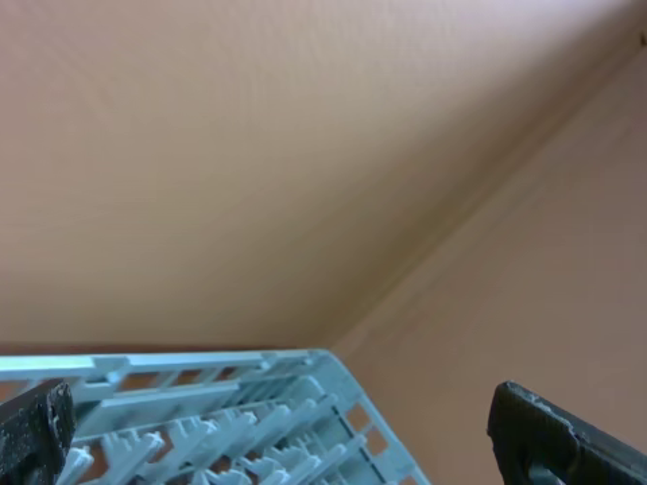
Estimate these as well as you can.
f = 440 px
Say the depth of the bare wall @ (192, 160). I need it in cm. Its depth is about 28.9 centimetres.
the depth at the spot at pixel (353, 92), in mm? Depth: 331 millimetres.
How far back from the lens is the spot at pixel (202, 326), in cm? 44.3 centimetres from the camera.
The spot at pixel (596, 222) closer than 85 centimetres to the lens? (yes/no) Yes
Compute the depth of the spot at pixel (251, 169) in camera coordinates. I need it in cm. It's 32.7 centimetres away.
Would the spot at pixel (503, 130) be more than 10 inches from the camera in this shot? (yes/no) Yes
